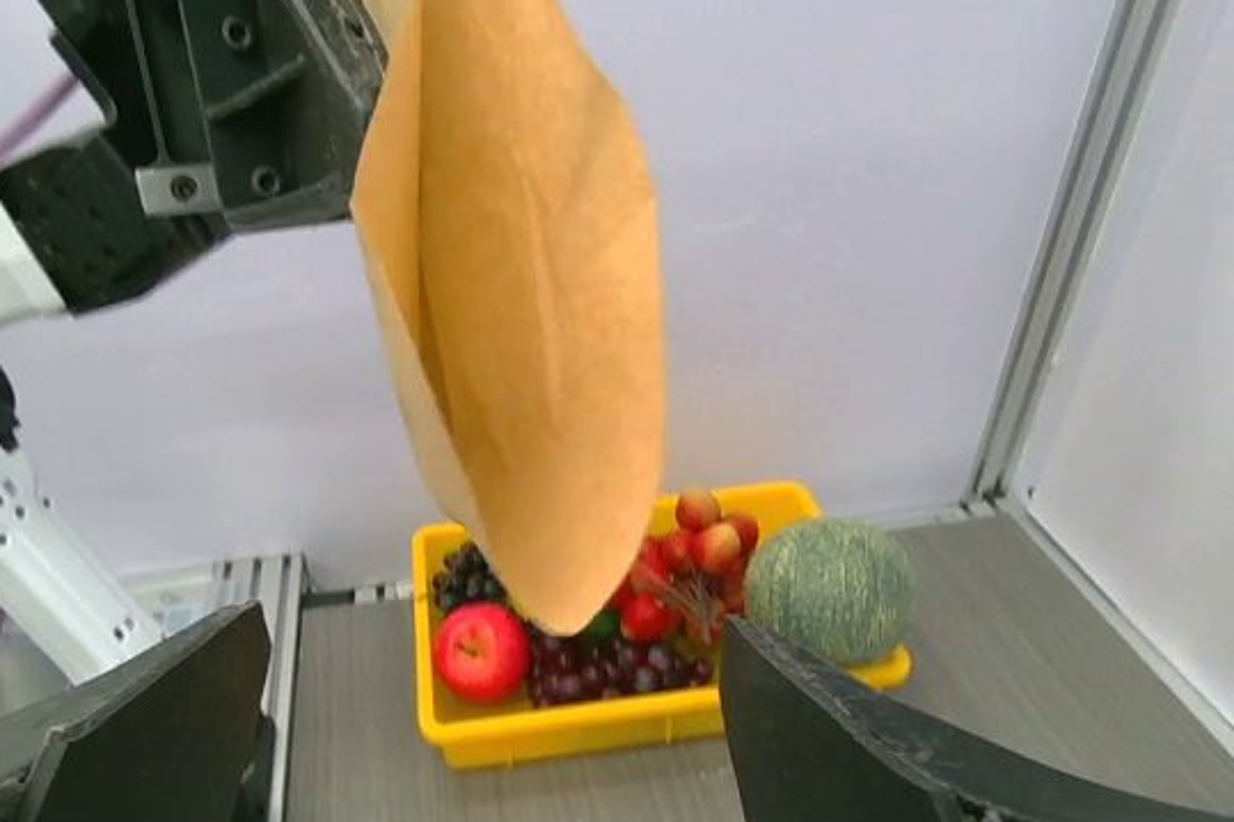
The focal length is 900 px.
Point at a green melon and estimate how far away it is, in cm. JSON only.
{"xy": [829, 582], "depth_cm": 61.9}
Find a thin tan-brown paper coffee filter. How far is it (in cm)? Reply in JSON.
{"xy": [488, 113], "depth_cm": 10.6}
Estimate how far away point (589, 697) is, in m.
0.68
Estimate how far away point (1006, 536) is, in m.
0.86
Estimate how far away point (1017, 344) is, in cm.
85.1
